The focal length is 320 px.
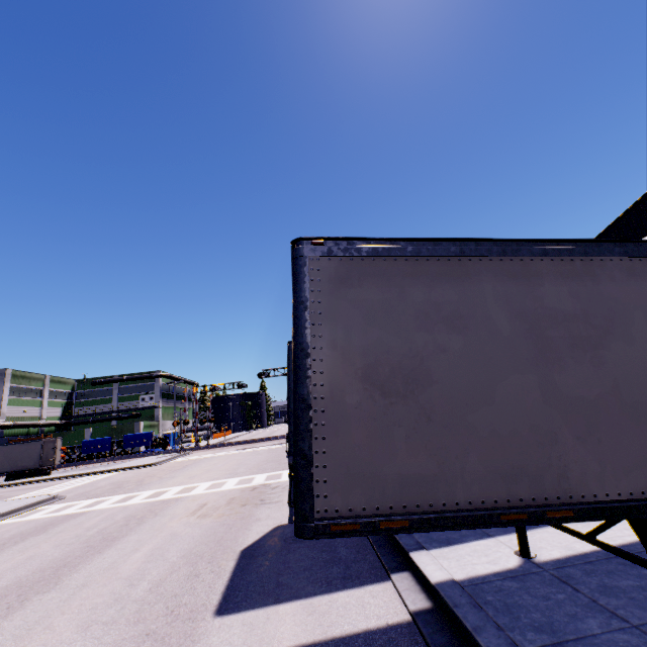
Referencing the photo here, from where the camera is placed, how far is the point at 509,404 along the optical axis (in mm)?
3168

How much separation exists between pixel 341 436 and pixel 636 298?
11.9 feet

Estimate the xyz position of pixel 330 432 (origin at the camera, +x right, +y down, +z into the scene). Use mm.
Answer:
(61, 1001, 2980)

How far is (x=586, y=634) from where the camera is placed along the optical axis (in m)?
3.31

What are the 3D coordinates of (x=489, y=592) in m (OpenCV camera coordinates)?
(2.16, 3.49, 4.20)

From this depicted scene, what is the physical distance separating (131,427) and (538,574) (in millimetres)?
64136

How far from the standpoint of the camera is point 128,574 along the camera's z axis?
687 centimetres

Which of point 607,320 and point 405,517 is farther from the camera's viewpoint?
point 607,320

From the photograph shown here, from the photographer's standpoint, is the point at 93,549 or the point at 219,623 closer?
the point at 219,623

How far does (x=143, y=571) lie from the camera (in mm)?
6926

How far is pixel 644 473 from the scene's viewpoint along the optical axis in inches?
121

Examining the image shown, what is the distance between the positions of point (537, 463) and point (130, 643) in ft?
19.4

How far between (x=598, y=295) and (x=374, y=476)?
3154mm

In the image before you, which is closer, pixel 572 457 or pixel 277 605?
pixel 572 457

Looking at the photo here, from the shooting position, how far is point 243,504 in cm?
1145

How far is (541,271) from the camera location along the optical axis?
11.8 feet

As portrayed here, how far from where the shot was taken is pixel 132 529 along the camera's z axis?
33.6 feet

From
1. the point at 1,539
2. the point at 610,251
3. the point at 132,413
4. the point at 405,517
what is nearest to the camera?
the point at 405,517

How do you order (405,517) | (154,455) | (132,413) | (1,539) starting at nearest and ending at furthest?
(405,517) → (1,539) → (154,455) → (132,413)

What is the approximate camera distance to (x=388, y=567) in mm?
5586

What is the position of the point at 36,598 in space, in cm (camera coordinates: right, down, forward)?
(-559, 537, 631)

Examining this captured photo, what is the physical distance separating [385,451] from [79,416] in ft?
245

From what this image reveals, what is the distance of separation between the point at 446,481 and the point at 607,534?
15.6ft
